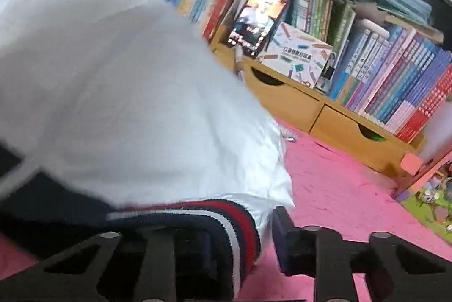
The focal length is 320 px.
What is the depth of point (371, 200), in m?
0.45
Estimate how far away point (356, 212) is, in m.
0.39
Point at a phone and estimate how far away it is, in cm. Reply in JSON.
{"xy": [266, 3], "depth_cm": 60.3}
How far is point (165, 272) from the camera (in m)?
0.07
